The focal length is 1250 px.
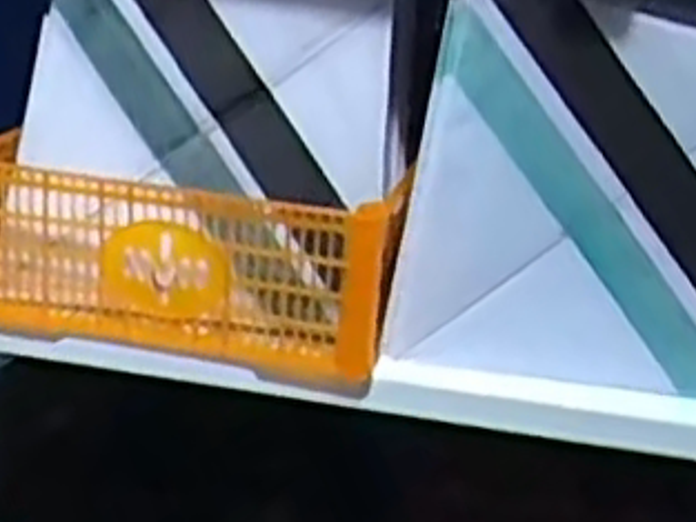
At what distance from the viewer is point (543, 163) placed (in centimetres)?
110.8

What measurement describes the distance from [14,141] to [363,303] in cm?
37.8

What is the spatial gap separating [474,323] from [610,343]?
0.128 meters

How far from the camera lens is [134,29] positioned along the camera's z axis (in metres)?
1.178

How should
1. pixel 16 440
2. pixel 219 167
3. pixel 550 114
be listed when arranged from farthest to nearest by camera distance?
1. pixel 16 440
2. pixel 219 167
3. pixel 550 114

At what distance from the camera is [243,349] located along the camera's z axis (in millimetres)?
1174

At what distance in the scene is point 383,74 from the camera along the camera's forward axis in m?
1.146

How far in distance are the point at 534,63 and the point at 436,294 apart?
240 millimetres

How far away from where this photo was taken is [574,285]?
1.148 meters

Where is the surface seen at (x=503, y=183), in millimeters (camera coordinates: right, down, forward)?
(141, -71, 1130)

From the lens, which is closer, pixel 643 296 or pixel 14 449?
pixel 643 296

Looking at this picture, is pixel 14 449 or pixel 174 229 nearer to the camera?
pixel 174 229

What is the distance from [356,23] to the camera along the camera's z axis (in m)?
1.133

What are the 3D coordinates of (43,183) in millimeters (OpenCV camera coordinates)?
(-279, -72, 1167)

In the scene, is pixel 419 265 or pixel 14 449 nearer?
pixel 419 265

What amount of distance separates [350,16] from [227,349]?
327 millimetres

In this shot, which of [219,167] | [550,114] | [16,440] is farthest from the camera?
[16,440]

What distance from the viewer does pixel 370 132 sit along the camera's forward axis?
115.4 centimetres

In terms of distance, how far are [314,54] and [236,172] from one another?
135 millimetres

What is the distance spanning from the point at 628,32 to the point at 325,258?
0.337 m

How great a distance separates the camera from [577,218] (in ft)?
3.670

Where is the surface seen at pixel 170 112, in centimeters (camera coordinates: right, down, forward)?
(-16.8, -14.1, 119.1)

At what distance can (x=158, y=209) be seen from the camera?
115.5 centimetres
